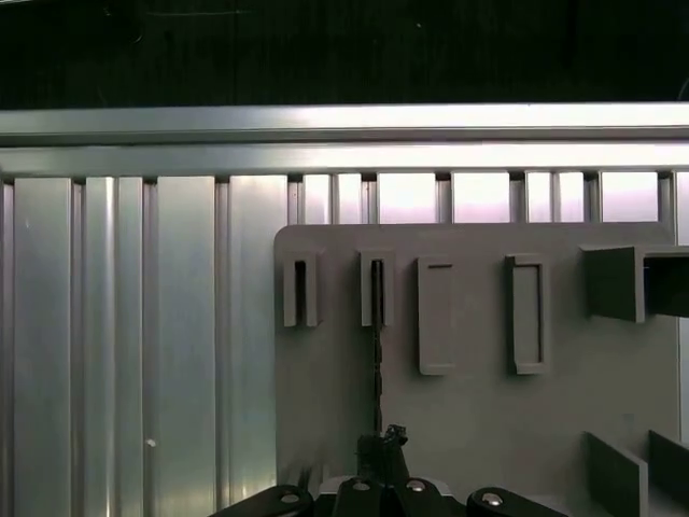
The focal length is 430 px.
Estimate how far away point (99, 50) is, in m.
1.06
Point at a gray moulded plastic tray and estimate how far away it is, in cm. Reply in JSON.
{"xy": [530, 368], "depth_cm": 20.8}
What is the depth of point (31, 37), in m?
1.06
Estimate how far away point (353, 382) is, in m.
0.22
